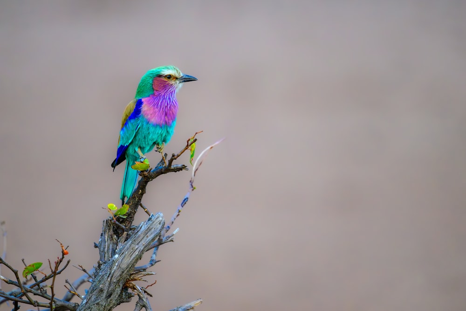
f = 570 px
Looking through the camera, the lilac-breasted roller is about 1.113 m away.
Between the point at (119, 233) and the lilac-breasted roller seen at (148, 120), the distance is 0.232 m.
The point at (151, 228) appears at a camera distance of 0.922 m.
Along the camera's viewing axis, the point at (119, 233) is 1.013 m out.
The camera is separated from the point at (160, 88) by 1.142 m.
Straight-line distance, the point at (151, 228) to the point at (121, 222): 0.115 m.
